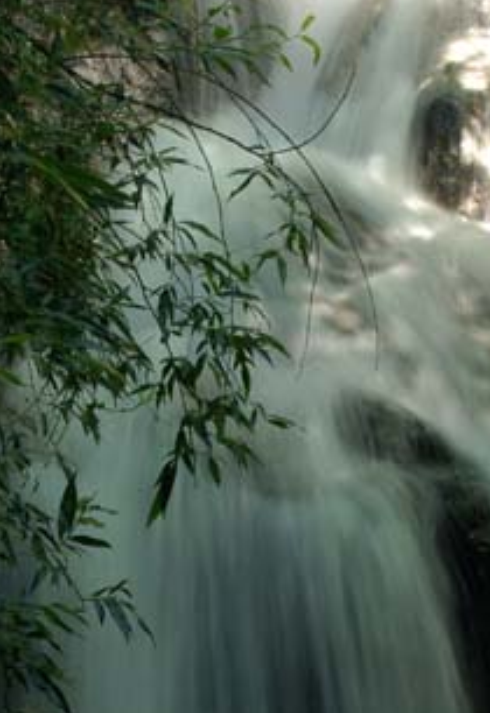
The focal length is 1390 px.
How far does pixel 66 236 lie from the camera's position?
3388 millimetres

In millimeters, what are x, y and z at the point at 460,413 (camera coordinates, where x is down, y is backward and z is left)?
(258, -6230, -972)

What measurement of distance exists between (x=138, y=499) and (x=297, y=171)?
3.32 m

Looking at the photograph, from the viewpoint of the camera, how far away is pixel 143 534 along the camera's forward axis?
16.4 feet

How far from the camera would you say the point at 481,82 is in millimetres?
8371

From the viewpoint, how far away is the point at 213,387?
578 centimetres

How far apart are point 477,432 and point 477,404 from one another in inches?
9.5

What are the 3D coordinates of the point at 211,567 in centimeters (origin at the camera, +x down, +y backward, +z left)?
(76, -494, 12)

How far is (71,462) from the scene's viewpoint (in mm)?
5015

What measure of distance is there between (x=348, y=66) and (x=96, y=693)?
17.8 feet

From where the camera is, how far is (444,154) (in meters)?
8.08

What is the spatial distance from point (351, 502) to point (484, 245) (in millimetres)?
2674

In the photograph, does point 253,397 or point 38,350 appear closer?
point 38,350

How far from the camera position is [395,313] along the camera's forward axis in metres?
6.71

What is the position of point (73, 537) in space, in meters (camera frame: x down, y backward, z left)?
(0.42, -3.19, 0.40)

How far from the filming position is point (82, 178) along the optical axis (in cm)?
278

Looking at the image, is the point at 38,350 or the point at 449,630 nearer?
the point at 38,350

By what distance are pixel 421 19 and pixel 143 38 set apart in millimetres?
5989

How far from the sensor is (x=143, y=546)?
497 cm

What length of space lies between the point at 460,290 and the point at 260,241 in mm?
1072
